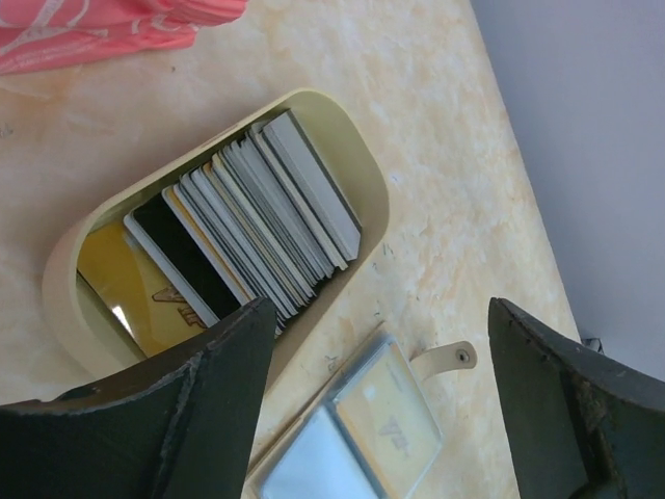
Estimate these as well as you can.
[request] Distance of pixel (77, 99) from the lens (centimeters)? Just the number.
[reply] 21.1
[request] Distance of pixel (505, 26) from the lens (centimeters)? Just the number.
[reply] 61.7
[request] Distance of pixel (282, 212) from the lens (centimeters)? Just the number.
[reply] 23.6
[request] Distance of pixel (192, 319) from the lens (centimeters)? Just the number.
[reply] 21.6
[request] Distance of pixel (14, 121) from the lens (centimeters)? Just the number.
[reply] 19.3
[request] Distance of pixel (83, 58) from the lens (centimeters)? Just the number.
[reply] 20.7
